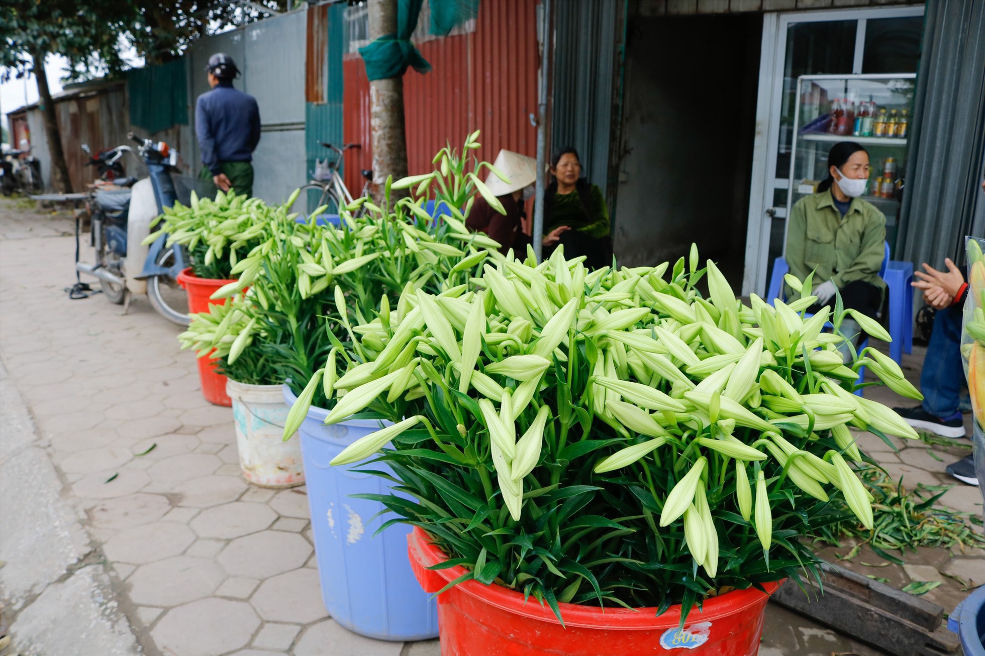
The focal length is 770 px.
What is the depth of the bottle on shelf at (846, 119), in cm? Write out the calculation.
Edge pixels: (850, 99), (844, 135)
Physical size ≈ 24.0 cm
Size in pixels = √((850 - 844)² + (135 - 99)²) = 36 px
Depth = focal length × physical size / size in pixels = 770 × 24.0 / 36 = 513.3 cm
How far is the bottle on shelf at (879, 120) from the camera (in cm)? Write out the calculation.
Edge pixels: (881, 108), (879, 136)
Physical size ≈ 18.3 cm
Size in pixels = √((881 - 879)² + (136 - 108)²) = 28 px
Depth = focal length × physical size / size in pixels = 770 × 18.3 / 28 = 503.2 cm
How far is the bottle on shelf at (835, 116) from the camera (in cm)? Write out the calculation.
Edge pixels: (840, 98), (835, 134)
Physical size ≈ 24.3 cm
Size in pixels = √((840 - 835)² + (134 - 98)²) = 36 px
Depth = focal length × physical size / size in pixels = 770 × 24.3 / 36 = 519.8 cm
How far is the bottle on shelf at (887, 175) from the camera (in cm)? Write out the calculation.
Edge pixels: (891, 157), (886, 198)
Physical size ≈ 26.0 cm
Size in pixels = √((891 - 886)² + (198 - 157)²) = 41 px
Depth = focal length × physical size / size in pixels = 770 × 26.0 / 41 = 488.3 cm
